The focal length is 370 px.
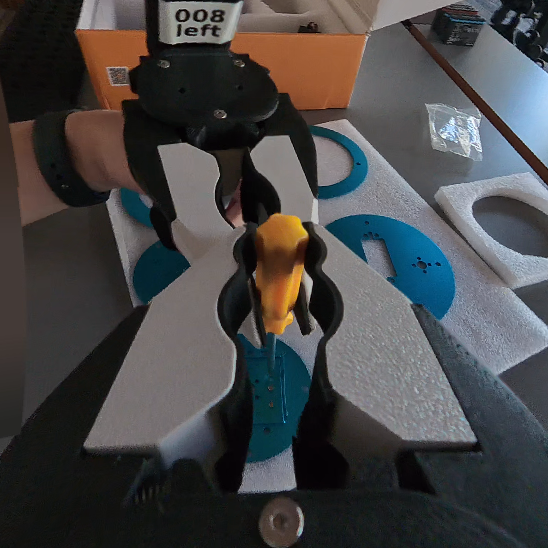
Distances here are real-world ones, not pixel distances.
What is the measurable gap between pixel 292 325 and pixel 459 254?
6.49 inches

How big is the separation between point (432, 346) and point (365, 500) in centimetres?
4.0

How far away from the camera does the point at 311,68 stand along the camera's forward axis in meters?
0.402

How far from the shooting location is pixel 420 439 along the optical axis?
2.52 inches

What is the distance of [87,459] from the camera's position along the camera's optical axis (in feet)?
0.210

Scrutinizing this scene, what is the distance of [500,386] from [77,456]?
0.078m

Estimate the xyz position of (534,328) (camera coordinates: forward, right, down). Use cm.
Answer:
(27.8, 20.1, 4.1)

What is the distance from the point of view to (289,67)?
39.6cm

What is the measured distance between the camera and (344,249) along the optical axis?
117mm

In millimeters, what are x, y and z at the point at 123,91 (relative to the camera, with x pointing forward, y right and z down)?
(386, -154, -190)

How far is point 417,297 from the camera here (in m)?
0.286

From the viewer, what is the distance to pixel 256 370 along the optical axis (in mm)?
243

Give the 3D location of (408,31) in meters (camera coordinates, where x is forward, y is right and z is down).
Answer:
(0.611, 0.232, -0.414)

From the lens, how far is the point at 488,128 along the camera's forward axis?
0.449 metres

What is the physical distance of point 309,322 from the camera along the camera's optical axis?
16.0cm
